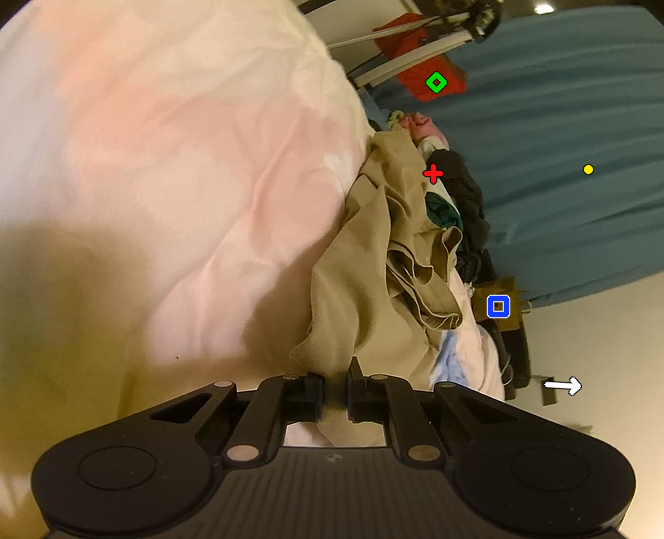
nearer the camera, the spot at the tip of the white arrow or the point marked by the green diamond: the point marked by the green diamond
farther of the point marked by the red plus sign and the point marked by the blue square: the point marked by the blue square
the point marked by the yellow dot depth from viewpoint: 106.6 cm
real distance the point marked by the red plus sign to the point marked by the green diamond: 33.3 cm
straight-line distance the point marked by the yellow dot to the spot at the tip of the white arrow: 112.2 cm
